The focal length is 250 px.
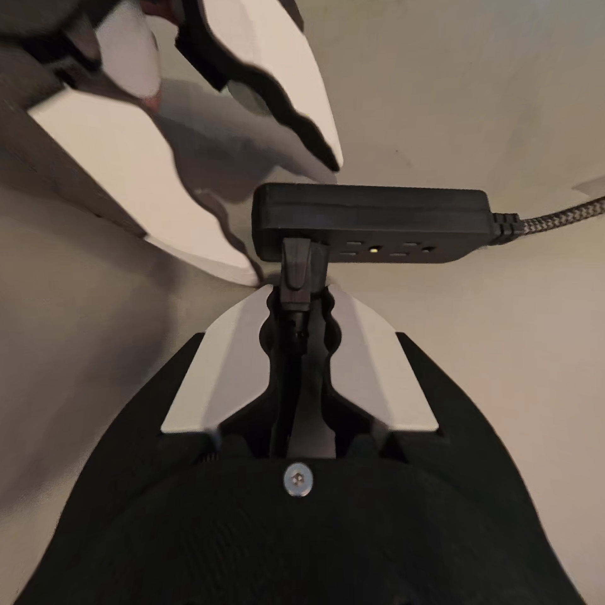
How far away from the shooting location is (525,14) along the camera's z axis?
0.656 ft

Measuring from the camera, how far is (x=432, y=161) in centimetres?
17.0

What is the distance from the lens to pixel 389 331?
0.095 meters

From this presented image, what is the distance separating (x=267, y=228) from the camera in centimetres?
11.1

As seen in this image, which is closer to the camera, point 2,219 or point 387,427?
point 387,427

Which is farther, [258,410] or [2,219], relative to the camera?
[2,219]

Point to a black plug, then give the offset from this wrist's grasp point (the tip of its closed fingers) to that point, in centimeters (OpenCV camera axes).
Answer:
(296,268), offset (-0.2, -0.9, -2.9)

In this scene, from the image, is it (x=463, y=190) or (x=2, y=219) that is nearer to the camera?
(x=463, y=190)

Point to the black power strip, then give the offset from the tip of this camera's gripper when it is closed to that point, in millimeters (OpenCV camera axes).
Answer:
(370, 216), offset (32, -33, -29)

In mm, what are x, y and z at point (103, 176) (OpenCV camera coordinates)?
(-63, -40, 81)

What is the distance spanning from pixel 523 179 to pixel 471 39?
0.122 m

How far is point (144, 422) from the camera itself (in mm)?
65

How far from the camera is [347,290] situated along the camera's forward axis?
15.0 centimetres

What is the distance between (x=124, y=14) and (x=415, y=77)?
0.614ft

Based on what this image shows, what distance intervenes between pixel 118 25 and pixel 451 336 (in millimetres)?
191

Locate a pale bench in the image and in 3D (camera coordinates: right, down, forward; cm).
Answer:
[458, 98], at (11.1, -14.6, 18.1)

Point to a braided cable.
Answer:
(556,219)

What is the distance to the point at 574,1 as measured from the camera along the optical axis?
0.671ft

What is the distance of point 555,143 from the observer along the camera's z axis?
0.176 m

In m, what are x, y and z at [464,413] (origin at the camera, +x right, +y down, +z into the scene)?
(0.043, 0.029, 0.067)
